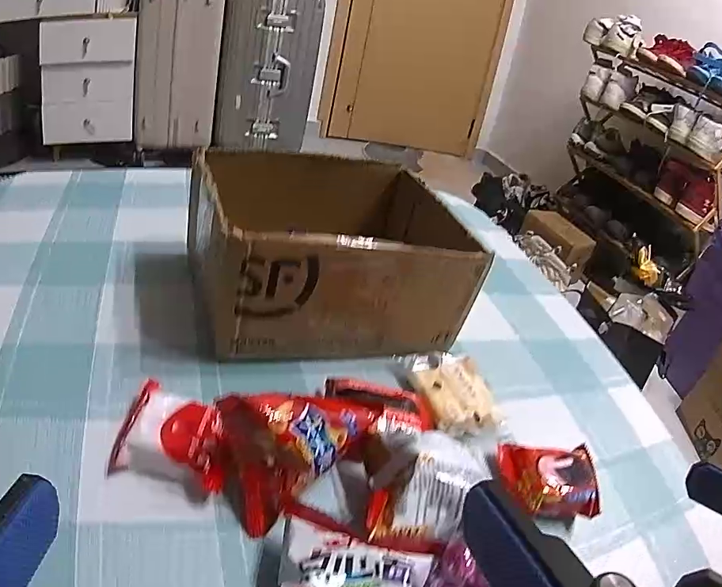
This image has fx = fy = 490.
Operator: Locate a plain brown cardboard box with one point.
Robot: (337, 287)
Operator: At which pixel can you see the teal-and-white checked cloth table, and how far away, in millimetres?
Robot: (20, 287), 407 mm
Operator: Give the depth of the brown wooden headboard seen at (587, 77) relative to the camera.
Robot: I don't see any brown wooden headboard in this image.
